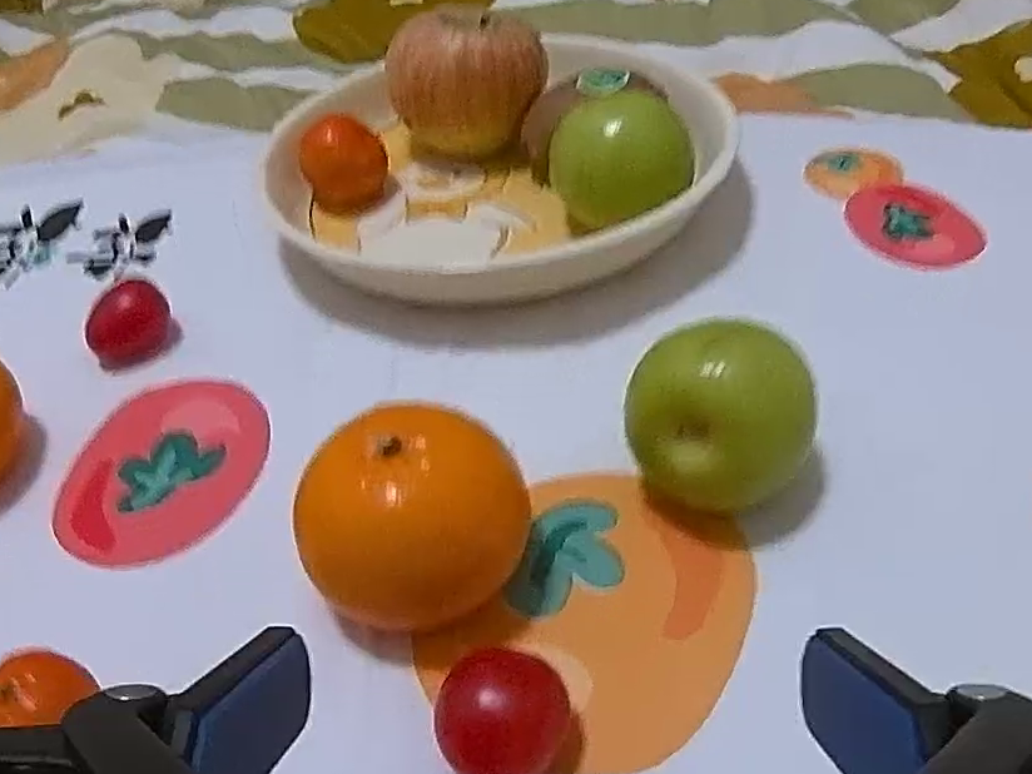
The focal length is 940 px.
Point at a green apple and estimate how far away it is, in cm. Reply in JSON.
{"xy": [719, 400], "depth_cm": 23.8}
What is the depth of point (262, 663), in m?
0.114
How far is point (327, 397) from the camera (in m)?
0.312
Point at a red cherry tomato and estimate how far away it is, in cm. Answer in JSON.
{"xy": [504, 704], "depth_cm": 20.2}
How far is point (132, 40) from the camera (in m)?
1.011
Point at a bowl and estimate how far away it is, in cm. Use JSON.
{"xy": [586, 258], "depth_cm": 30.8}
